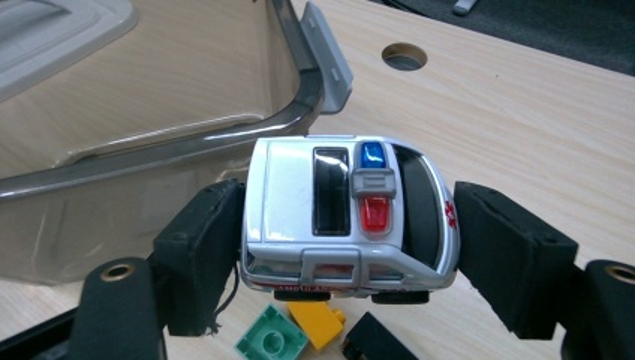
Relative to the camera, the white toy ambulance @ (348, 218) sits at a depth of 7.6 cm.
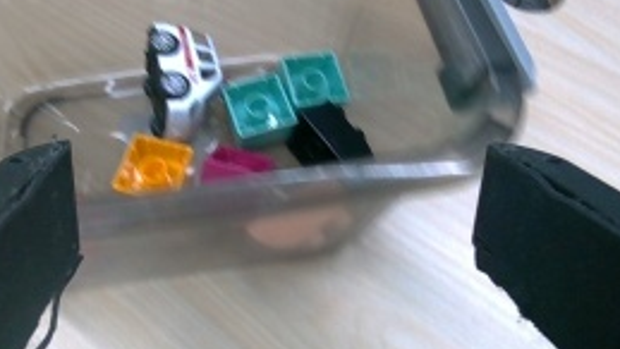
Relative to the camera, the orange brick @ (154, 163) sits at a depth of 25.8 cm.
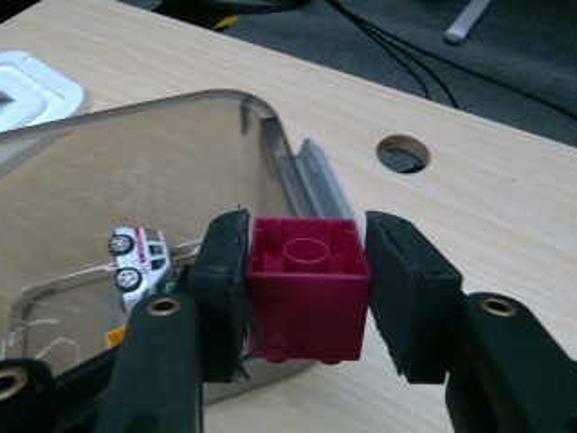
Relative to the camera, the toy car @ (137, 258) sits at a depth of 26.2 cm.
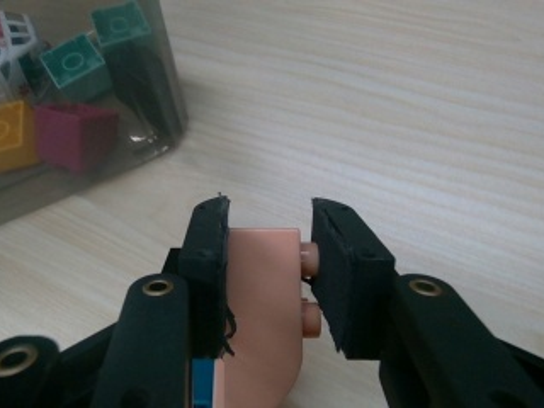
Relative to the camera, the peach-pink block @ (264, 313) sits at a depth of 9.1 cm.
